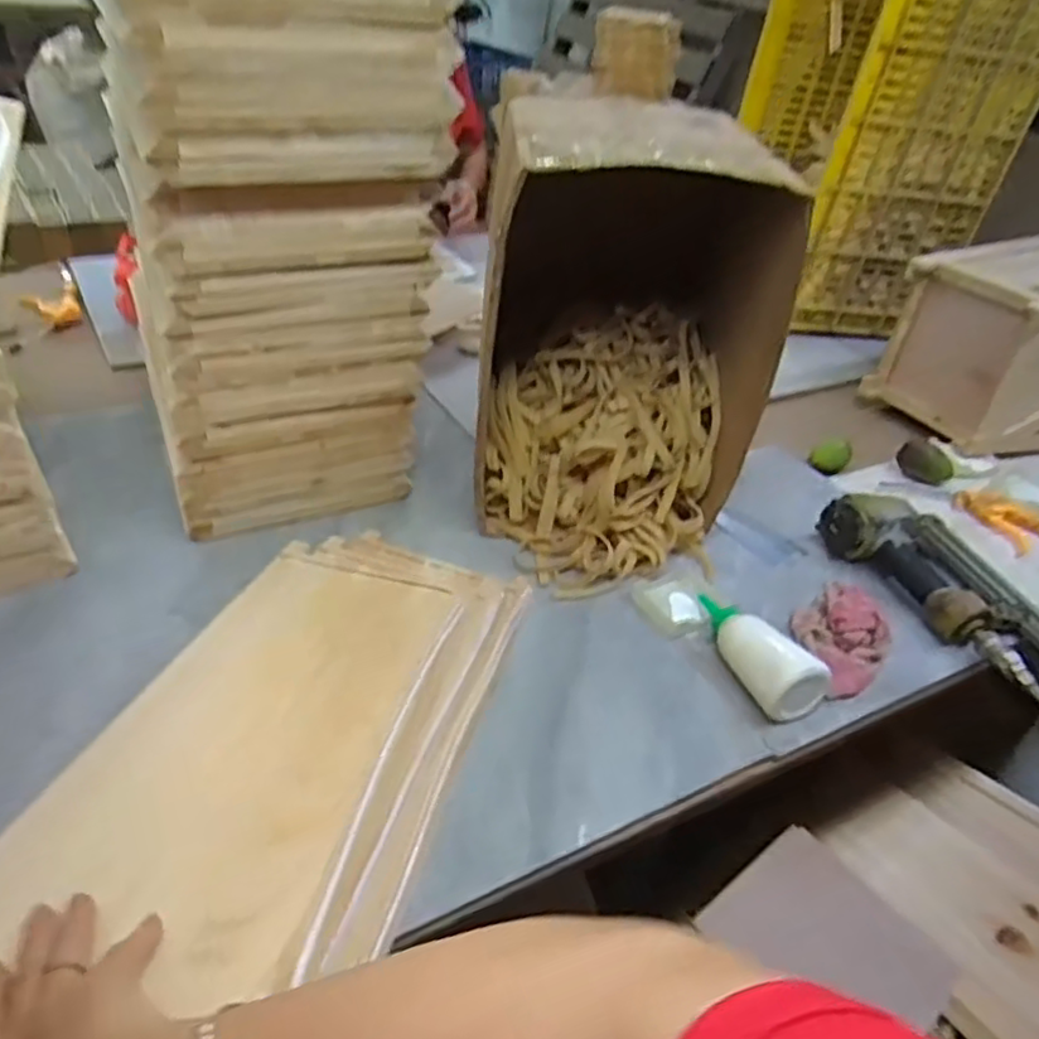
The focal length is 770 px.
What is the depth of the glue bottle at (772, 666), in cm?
72.0
